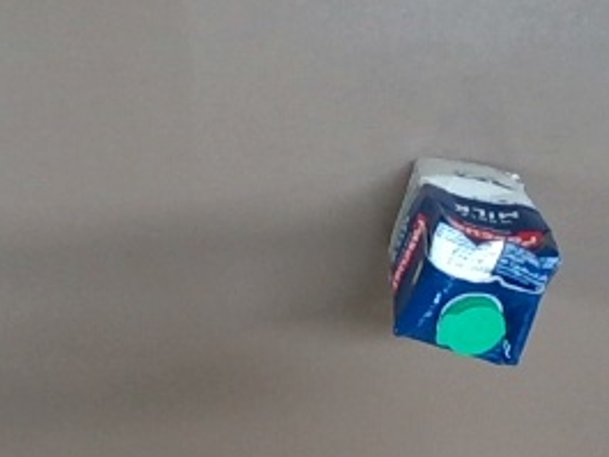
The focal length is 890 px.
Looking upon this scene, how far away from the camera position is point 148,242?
25.25 inches

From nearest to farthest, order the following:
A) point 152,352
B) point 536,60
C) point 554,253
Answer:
point 554,253 → point 536,60 → point 152,352

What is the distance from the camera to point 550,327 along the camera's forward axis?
64.1 centimetres

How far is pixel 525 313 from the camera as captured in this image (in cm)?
43.8

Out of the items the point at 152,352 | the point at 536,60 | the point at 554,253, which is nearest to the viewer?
the point at 554,253

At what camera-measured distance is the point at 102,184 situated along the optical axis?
636mm

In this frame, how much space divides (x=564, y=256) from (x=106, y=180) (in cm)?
32.9

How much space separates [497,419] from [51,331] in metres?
0.337

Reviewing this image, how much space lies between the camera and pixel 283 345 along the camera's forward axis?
650mm

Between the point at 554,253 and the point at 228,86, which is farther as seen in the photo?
the point at 228,86

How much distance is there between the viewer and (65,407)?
663 mm

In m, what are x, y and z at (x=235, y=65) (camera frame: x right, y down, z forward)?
(-0.047, -0.111, 0.620)

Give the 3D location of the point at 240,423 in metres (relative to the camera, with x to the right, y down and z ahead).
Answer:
(-0.048, 0.147, 0.660)

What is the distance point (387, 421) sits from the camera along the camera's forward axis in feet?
2.152

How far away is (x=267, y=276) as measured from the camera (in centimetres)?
64.2

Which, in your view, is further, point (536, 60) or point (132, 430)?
point (132, 430)

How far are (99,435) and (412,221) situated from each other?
12.30 inches

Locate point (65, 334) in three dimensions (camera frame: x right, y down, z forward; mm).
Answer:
(-176, 79, 655)

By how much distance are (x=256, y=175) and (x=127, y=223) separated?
0.324 ft

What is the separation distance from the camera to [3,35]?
24.51 inches

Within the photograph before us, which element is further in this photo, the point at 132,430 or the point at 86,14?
the point at 132,430

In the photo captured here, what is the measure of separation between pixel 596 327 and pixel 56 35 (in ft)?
1.422

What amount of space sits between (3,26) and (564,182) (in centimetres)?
40.3
